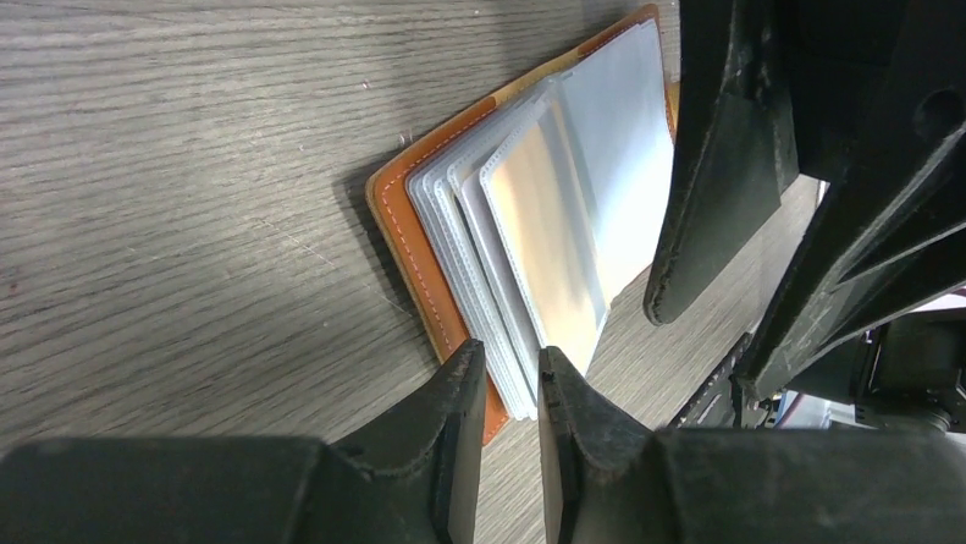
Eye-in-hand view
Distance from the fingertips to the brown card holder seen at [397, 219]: 1.9 inches.
